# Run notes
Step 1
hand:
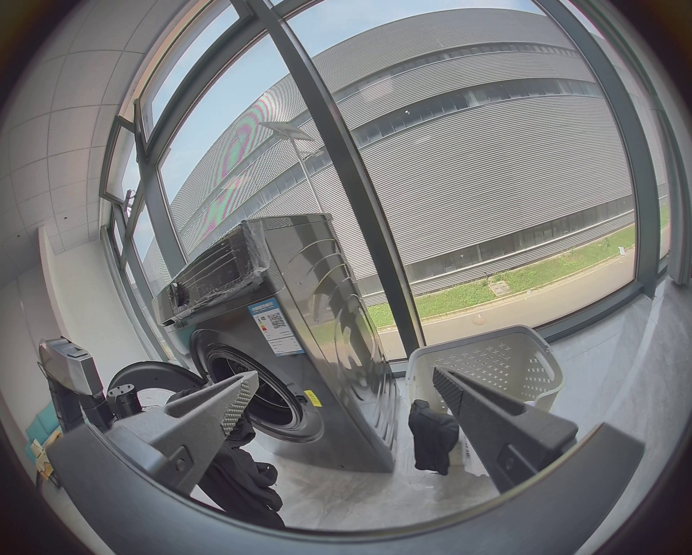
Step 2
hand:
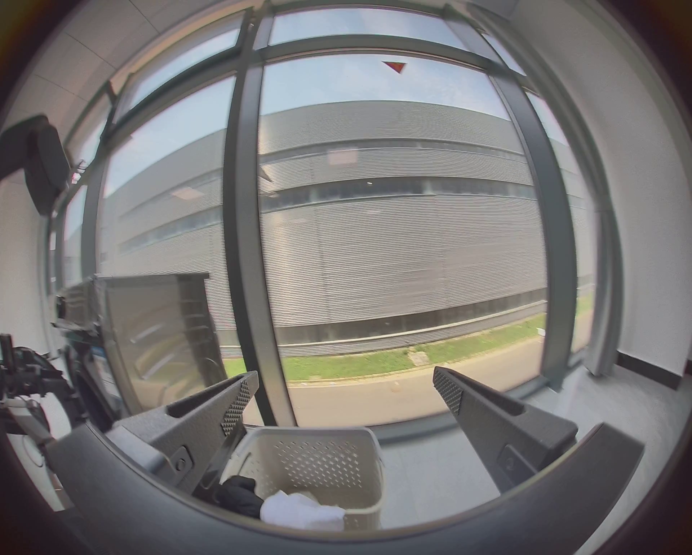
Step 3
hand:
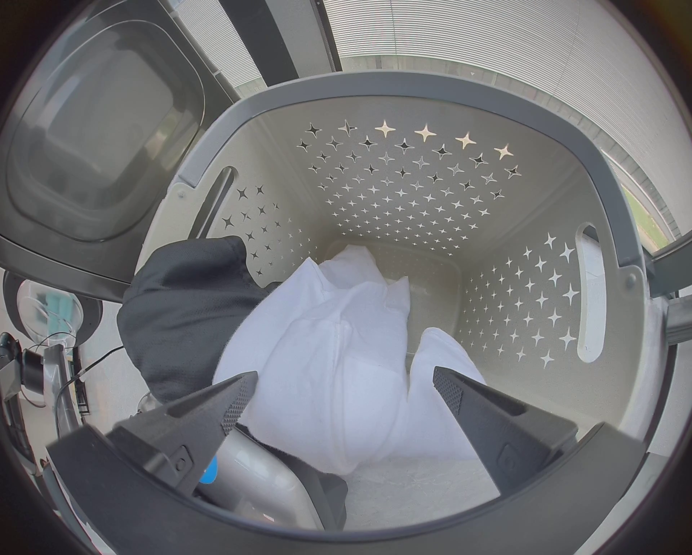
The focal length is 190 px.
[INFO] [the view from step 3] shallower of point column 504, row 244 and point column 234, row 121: Point column 234, row 121
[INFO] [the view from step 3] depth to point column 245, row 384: 8.4 centimetres
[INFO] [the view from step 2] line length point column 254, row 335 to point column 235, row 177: 55.0 centimetres
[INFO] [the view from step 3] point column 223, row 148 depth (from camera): 15.8 centimetres
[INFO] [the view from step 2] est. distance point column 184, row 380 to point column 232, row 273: 35.6 centimetres
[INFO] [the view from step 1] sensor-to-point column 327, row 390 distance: 23.7 centimetres
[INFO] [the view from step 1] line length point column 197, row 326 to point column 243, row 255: 21.5 centimetres
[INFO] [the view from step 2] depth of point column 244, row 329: 57.9 centimetres
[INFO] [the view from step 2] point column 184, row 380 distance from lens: 37.0 centimetres
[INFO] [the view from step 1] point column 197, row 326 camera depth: 28.6 centimetres
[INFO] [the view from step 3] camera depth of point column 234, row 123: 15.2 centimetres
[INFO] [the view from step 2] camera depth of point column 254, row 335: 58.9 centimetres
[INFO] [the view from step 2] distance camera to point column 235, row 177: 54.6 centimetres
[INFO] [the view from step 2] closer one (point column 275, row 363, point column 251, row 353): Point column 251, row 353
